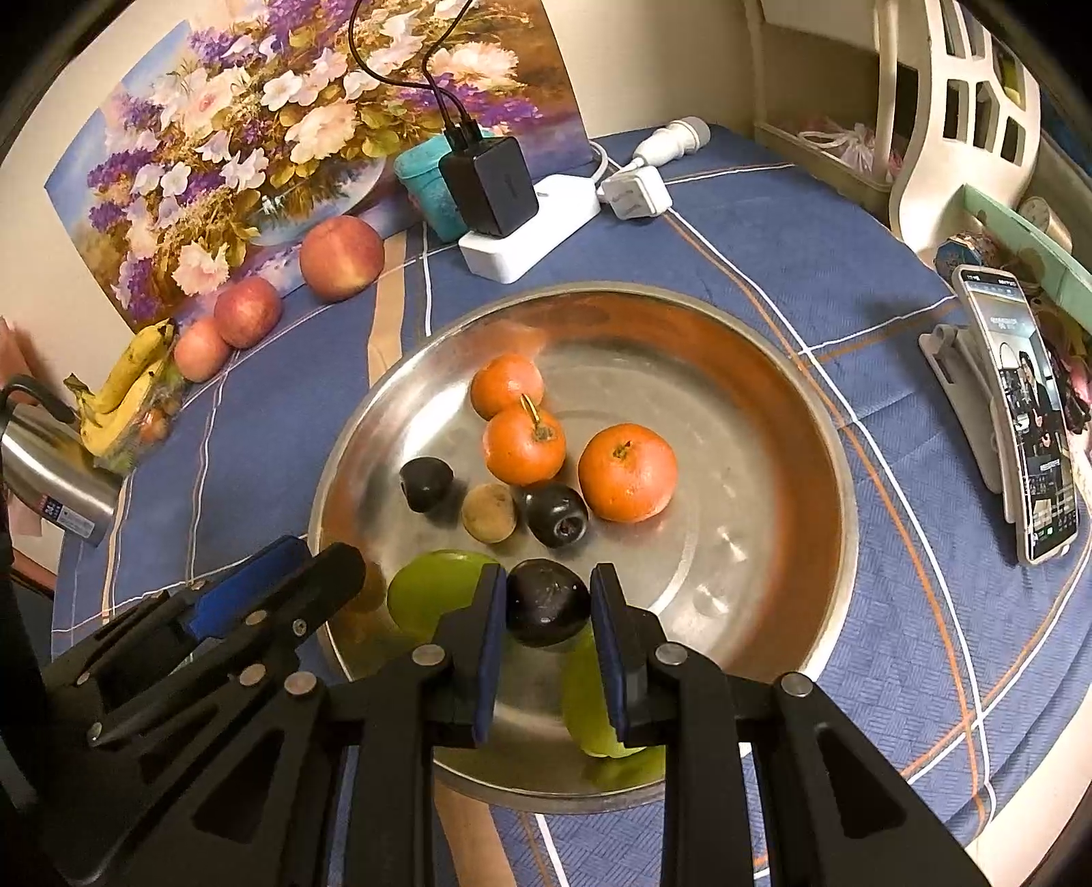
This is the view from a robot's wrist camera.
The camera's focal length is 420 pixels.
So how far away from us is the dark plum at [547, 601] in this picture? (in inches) 4.5
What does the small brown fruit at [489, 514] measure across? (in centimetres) 2.4
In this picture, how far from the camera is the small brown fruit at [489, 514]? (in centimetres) 17.2
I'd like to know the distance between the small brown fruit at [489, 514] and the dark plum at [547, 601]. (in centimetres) 6.4
